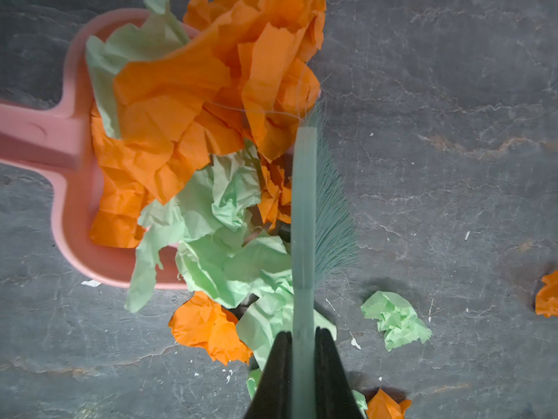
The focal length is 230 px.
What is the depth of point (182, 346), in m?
0.187
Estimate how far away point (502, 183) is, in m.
0.233
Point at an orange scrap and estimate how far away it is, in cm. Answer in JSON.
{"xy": [203, 325], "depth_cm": 17.1}
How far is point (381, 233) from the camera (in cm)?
21.1
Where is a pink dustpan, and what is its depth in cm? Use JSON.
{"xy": [24, 137], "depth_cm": 10.7}
